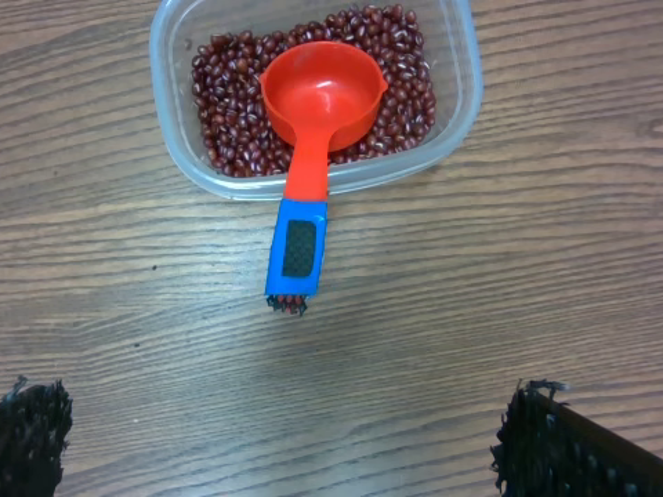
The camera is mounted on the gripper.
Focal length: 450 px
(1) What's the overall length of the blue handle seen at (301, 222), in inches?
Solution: 1.7in
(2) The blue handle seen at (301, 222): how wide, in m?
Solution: 0.022m
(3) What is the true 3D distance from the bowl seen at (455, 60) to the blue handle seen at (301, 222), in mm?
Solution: 119mm
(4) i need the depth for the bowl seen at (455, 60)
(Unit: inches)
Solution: 9.0in
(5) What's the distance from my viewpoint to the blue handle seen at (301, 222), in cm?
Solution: 20.1cm
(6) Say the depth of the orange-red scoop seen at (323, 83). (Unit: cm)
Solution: 26.4cm
